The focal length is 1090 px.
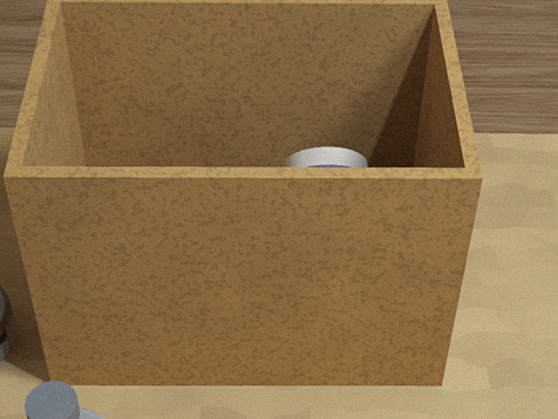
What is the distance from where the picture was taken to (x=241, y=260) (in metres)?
0.734

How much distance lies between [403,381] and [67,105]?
33.6 centimetres

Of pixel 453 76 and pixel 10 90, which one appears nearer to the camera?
pixel 453 76

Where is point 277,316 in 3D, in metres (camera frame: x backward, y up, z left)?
(-0.776, -0.076, 0.001)

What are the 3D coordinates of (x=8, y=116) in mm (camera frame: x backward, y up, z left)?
(-2042, 175, 509)

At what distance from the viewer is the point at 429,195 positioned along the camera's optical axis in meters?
0.691

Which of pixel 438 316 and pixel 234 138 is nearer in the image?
pixel 438 316

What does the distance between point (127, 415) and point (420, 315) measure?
232 mm

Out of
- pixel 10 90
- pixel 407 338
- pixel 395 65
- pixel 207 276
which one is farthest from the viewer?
pixel 10 90

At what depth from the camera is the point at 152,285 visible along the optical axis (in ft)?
2.465

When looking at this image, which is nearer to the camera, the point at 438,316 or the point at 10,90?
the point at 438,316

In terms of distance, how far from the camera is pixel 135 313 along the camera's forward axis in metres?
0.773

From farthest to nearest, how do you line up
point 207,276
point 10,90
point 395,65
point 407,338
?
1. point 10,90
2. point 395,65
3. point 407,338
4. point 207,276

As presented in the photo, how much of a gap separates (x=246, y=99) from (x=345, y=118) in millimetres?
84

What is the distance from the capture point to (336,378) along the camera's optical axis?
82.9 cm

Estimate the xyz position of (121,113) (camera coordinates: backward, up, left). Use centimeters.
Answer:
(-89.0, 7.8, 12.9)

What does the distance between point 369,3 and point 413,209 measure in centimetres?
19.4

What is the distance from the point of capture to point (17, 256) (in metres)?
0.928

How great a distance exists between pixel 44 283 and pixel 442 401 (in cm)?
31.2

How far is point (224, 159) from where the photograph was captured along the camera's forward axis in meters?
0.926

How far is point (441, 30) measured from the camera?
0.792 metres

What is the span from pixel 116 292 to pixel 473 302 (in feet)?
1.012

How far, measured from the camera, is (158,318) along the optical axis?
777 millimetres
